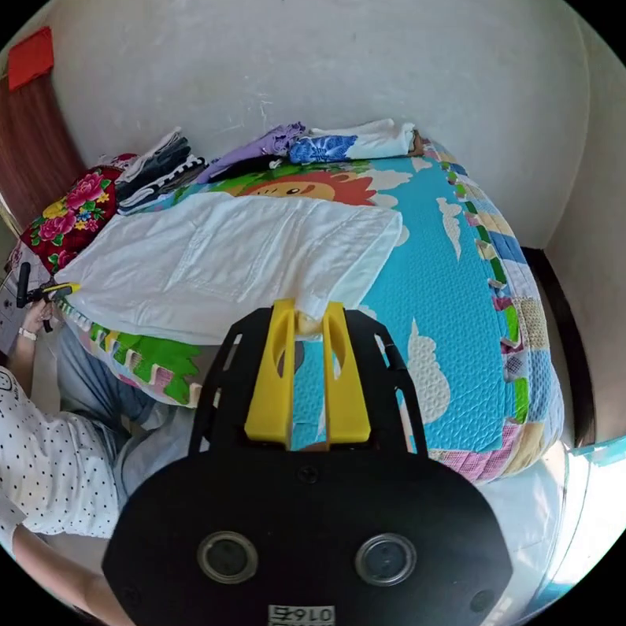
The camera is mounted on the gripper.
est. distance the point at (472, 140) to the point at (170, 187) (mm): 1669
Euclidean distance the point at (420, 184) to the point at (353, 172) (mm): 233
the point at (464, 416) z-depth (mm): 204
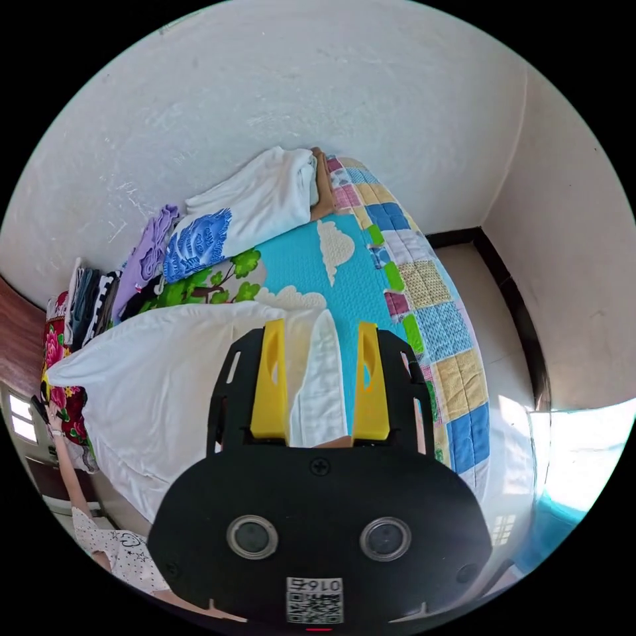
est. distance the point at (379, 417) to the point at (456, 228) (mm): 1526
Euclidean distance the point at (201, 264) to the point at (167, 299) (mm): 193
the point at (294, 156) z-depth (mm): 378
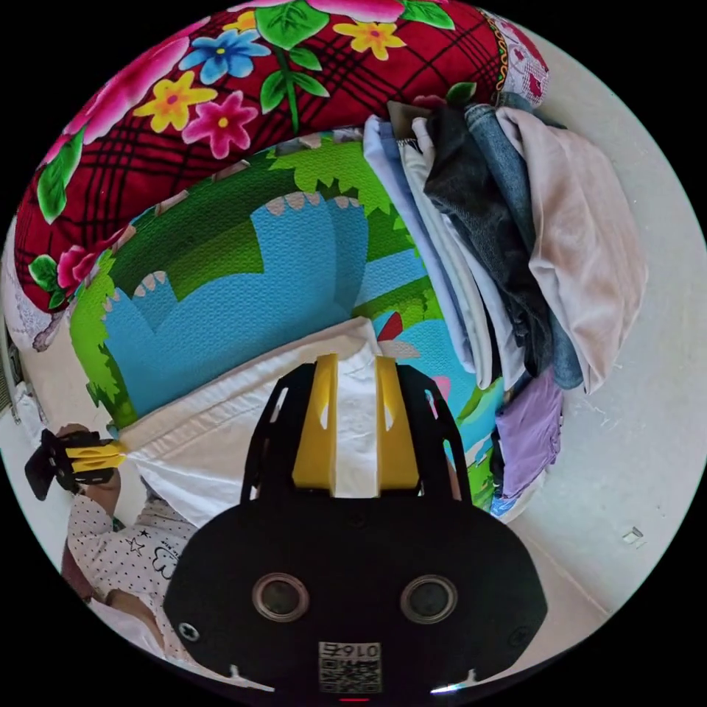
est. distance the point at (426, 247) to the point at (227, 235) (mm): 278
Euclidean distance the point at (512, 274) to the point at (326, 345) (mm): 248
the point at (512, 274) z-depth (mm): 183
